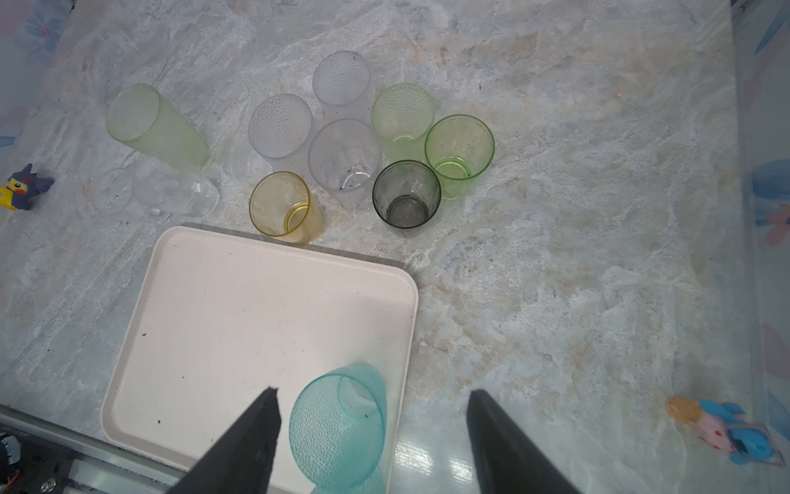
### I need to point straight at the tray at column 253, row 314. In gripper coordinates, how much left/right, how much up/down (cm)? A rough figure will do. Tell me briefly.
It's 16 centimetres to the left and 16 centimetres down.

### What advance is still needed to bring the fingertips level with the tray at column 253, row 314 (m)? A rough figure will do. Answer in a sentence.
In the pointing direction, the distance still to close between the jaws and the tray at column 253, row 314 is 0.23 metres.

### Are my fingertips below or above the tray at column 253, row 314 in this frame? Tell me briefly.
In the frame, the fingertips are below the tray at column 253, row 314.

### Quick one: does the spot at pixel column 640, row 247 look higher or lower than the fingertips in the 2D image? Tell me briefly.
The spot at pixel column 640, row 247 is higher in the 2D image.

